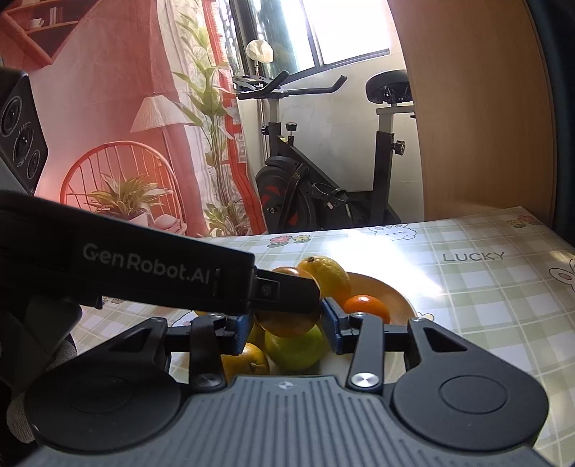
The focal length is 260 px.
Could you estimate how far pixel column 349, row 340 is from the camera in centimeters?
9.3 cm.
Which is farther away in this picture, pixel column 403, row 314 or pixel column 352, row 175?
Pixel column 352, row 175.
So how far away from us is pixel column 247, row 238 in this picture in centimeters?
53.0 cm.
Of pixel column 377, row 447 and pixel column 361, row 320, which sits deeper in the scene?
Pixel column 361, row 320.
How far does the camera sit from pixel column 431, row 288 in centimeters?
25.6 cm.
